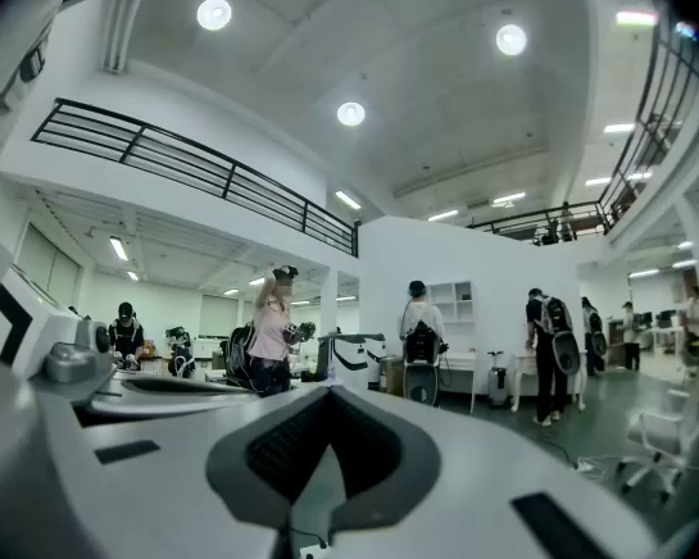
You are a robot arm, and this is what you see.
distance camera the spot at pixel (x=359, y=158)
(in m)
The spot at pixel (x=359, y=158) appears at a camera distance of 3.51m.
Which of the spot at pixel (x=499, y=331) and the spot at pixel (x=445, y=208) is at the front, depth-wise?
Weighing the spot at pixel (x=499, y=331) against the spot at pixel (x=445, y=208) for camera distance, the nearer is the spot at pixel (x=499, y=331).
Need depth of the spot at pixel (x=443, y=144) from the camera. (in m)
The z-distance from the camera to the spot at pixel (x=443, y=144) is 3.02m.
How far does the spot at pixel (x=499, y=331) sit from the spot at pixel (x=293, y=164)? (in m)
The distance from the spot at pixel (x=293, y=164) to the spot at pixel (x=499, y=331) is 4.23m.
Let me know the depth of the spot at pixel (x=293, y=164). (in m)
The spot at pixel (x=293, y=164) is at a depth of 3.31m.
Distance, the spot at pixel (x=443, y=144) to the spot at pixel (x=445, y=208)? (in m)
The distance from the spot at pixel (x=443, y=144) to the spot at pixel (x=445, y=208) is 1.77m.
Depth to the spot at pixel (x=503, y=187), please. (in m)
The camera sees the spot at pixel (x=503, y=187) at a depth of 3.48m.
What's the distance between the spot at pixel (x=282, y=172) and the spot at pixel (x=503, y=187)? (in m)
The vector from the spot at pixel (x=282, y=172) to the spot at pixel (x=503, y=187) has a length of 4.56m.
